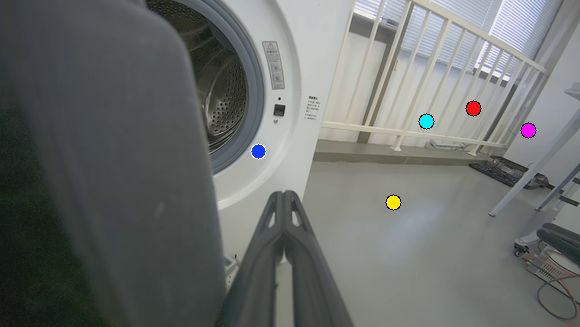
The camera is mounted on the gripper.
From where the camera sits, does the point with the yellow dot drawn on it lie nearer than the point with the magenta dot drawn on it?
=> Yes.
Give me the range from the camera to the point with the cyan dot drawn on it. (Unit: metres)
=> 1.73
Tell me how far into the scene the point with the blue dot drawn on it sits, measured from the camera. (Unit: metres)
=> 0.47
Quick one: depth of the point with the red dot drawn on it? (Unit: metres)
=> 1.80
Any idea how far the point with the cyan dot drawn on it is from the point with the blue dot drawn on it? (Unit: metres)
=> 1.72
